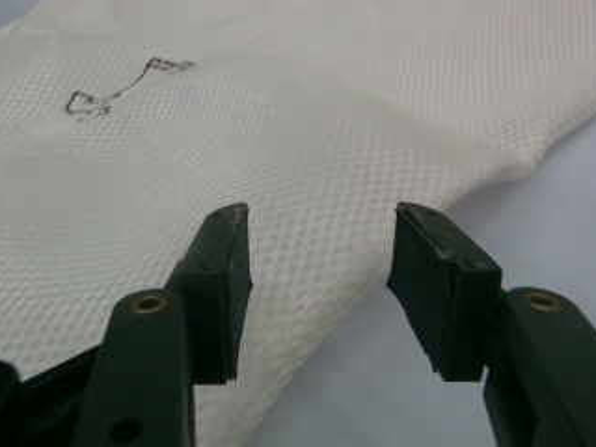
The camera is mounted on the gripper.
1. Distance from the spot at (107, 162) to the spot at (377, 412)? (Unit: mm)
180 mm.
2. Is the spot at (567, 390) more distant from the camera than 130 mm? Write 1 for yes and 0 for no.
0
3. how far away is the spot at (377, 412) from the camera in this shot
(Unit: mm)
150 mm.
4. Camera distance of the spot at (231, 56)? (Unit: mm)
253 mm.
